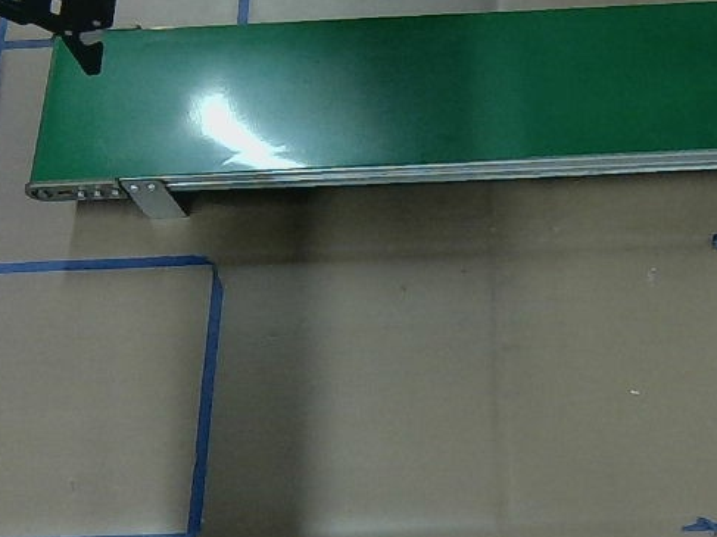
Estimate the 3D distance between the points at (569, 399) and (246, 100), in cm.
37.1
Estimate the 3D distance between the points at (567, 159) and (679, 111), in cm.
10.1
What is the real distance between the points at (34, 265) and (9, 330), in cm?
6.3
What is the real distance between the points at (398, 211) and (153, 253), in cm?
21.7
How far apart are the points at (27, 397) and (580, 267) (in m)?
0.475
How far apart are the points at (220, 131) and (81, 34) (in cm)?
30.7
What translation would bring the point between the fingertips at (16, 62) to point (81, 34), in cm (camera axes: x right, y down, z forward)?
5.0, -0.9, -3.4
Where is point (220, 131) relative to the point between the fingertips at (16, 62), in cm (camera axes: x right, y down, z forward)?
4.9, 0.5, 27.3
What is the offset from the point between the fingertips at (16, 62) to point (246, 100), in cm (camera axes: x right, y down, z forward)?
6.9, -2.3, 28.4
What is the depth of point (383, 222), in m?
0.904
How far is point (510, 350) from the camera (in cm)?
84.4
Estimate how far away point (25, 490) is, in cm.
82.1
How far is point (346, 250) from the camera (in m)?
0.895
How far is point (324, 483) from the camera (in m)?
0.807
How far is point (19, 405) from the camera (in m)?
0.849
